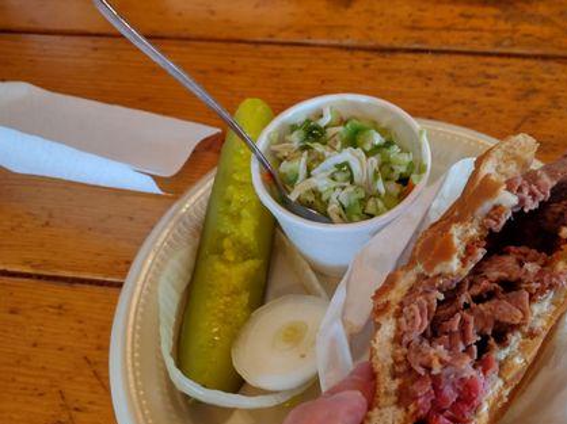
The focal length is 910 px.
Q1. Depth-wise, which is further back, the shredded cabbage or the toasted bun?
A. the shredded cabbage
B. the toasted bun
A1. A

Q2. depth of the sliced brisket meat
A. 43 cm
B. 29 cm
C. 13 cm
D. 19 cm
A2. B

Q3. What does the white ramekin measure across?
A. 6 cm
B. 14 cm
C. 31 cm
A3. A

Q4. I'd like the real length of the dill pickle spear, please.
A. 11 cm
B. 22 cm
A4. A

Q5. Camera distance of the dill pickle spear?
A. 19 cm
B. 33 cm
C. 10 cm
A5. B

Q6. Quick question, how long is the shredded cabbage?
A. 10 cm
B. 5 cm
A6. B

